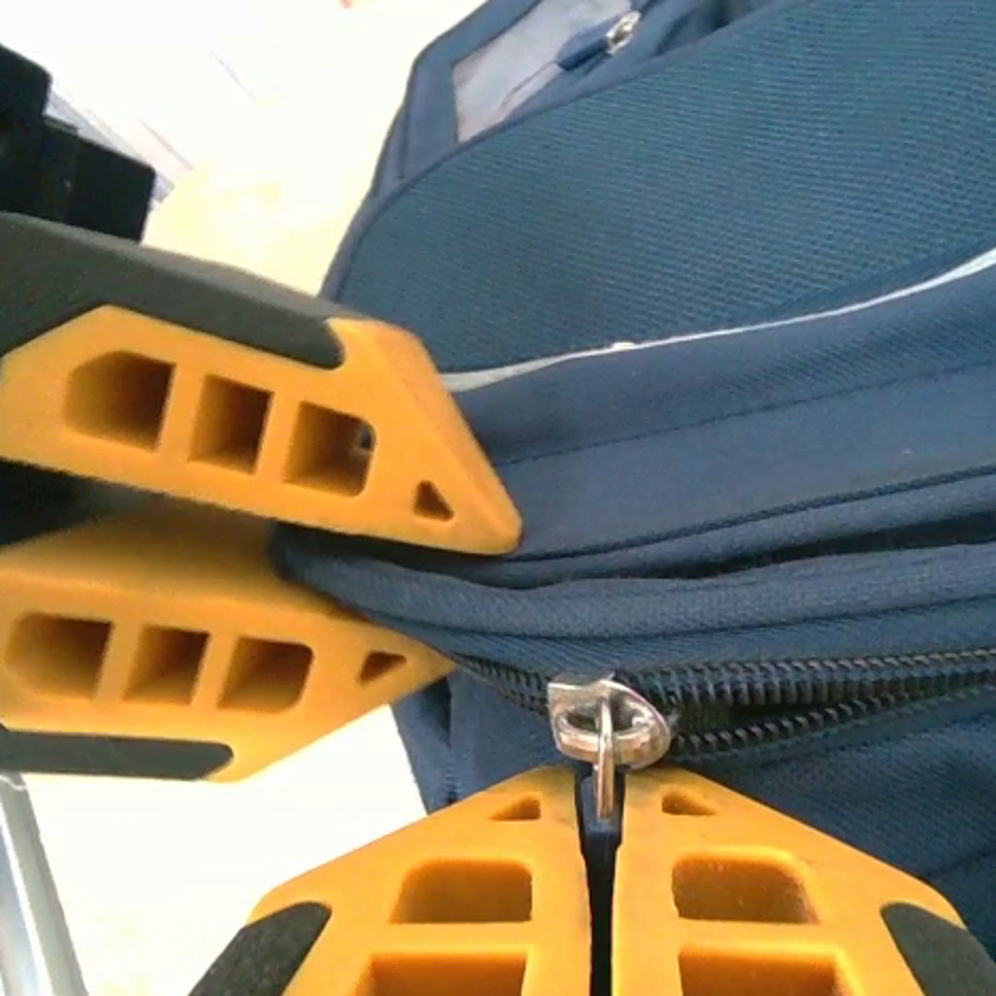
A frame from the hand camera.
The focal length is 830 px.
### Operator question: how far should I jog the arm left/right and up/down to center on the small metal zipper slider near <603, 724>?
left by 0.2 cm, up by 1.3 cm

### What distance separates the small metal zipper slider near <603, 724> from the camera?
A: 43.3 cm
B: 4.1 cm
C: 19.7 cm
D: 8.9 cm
D

